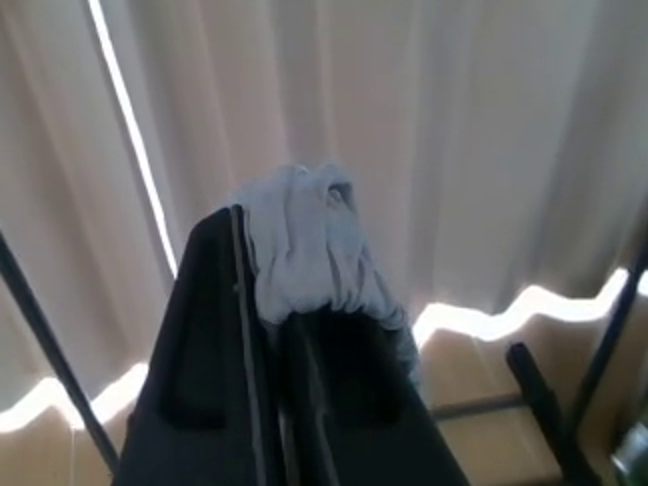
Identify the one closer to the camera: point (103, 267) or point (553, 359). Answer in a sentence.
That would be point (103, 267).
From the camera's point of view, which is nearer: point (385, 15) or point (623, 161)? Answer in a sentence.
The closer one is point (385, 15).
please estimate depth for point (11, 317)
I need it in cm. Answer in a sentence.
It's about 113.0 centimetres away.
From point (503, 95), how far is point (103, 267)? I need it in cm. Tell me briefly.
Approximately 68.8 centimetres.
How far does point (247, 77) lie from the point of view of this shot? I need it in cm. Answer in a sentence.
It's roughly 87.9 centimetres from the lens.
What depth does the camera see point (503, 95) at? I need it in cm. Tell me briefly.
Approximately 100.2 centimetres.
